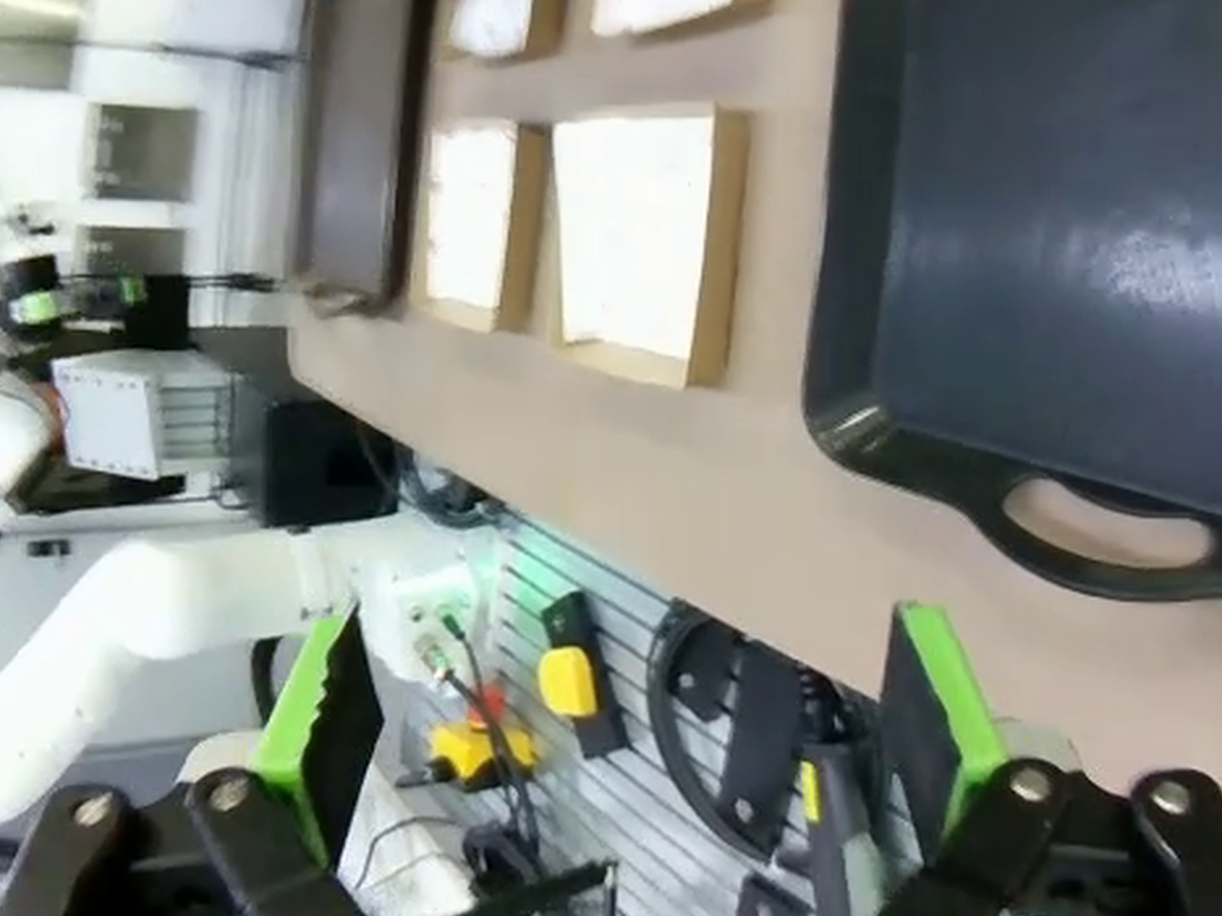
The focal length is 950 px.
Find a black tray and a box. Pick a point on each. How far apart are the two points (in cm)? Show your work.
Black tray: pixel (1136, 116), depth ≈ 30.3 cm
Box: pixel (485, 163), depth ≈ 65.6 cm
Difference in the image plane ≈ 28.4 cm
Depth difference = 65.6 − 30.3 = 35.3 cm
Distance = √(difference in the image plane² + depth difference²) = √(28.4² + 35.3²) = 45.3 cm
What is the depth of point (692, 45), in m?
0.508
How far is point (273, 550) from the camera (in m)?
0.905
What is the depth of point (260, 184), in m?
4.071
